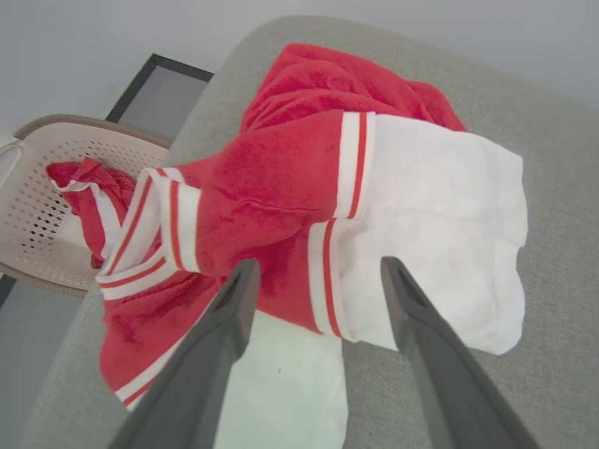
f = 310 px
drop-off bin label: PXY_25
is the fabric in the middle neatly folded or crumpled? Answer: It's loosely crumpled, not neatly folded.
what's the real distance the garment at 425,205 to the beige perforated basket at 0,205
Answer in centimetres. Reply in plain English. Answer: The distance from the garment at 425,205 to the beige perforated basket at 0,205 is 58.8 centimeters.
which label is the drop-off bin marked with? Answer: PXY_25
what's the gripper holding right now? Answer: nothing, jaws are open
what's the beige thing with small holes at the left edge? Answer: It's a perforated basket with some red and white fabric in it.
